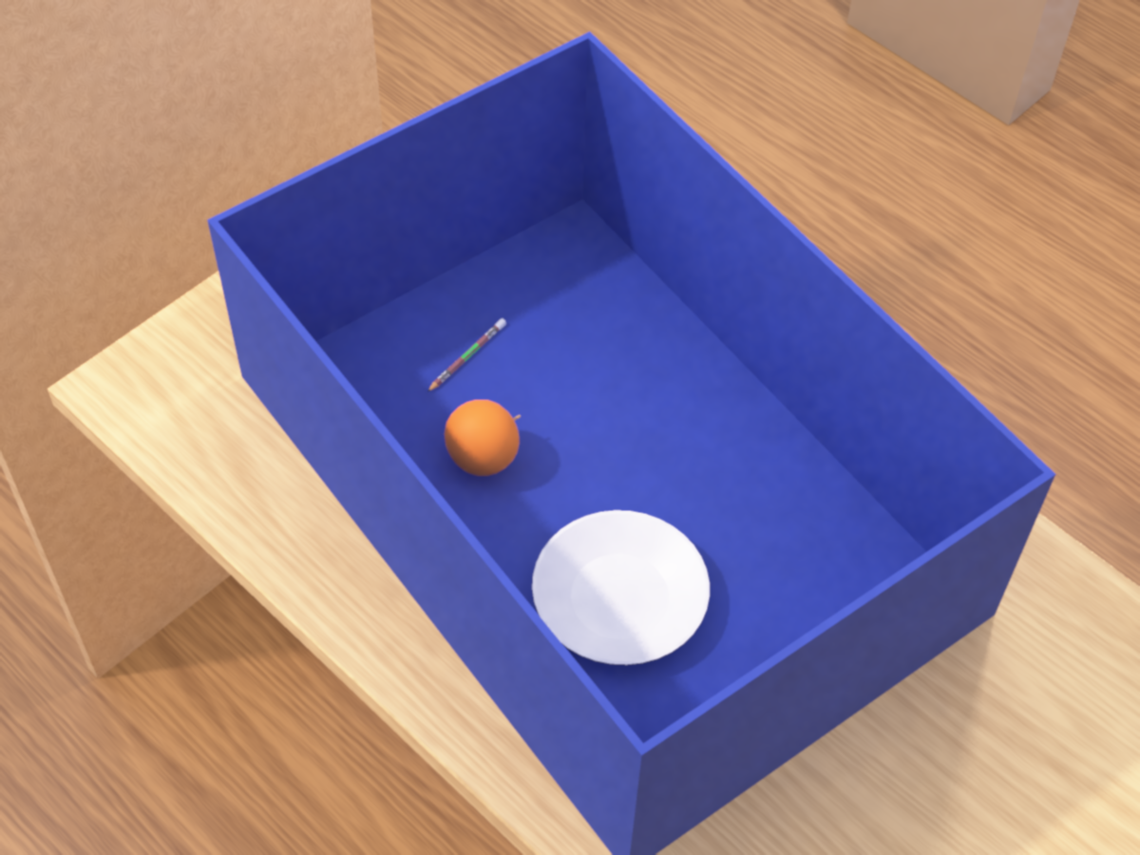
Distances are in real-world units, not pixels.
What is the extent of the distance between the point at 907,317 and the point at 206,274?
119.5cm

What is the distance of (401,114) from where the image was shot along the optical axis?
3.012 metres

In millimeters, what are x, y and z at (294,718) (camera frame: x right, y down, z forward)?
(-365, 385, 2367)

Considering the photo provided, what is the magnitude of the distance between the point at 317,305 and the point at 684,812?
0.595 m

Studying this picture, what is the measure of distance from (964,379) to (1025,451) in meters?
1.354

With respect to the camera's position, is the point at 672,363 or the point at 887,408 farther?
the point at 672,363

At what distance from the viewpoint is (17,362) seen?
6.192 feet

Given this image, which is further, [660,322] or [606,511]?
[660,322]

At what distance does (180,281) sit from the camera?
201.1 cm

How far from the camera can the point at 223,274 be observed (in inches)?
60.95

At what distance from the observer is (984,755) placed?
58.07 inches

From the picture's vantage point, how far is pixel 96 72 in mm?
1718

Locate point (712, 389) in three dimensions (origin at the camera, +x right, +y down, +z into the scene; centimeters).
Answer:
(13.4, -3.6, 168.2)

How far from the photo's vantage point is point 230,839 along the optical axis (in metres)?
2.269

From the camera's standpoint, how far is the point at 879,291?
2809 mm

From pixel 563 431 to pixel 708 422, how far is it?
134 mm

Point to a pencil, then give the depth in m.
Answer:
[467,353], 1.692 m
